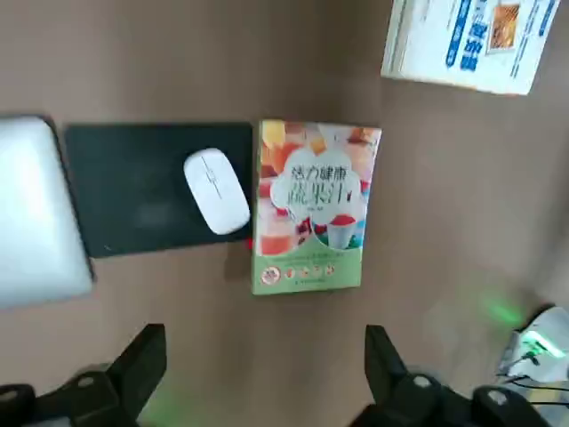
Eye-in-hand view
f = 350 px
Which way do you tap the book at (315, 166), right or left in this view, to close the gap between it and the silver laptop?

left

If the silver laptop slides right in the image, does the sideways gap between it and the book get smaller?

yes

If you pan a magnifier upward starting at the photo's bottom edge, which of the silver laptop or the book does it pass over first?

the silver laptop

